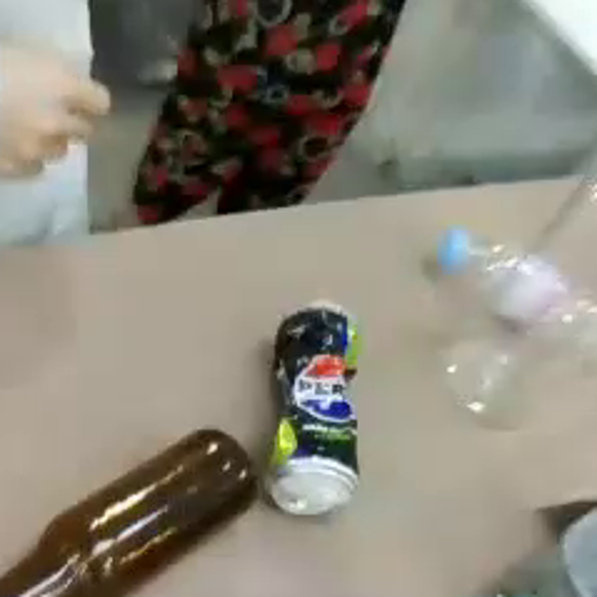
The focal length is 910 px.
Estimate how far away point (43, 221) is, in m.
0.666
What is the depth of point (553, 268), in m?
0.532
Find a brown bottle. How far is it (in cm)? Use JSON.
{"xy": [128, 530], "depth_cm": 45.0}
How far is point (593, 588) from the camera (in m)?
0.565
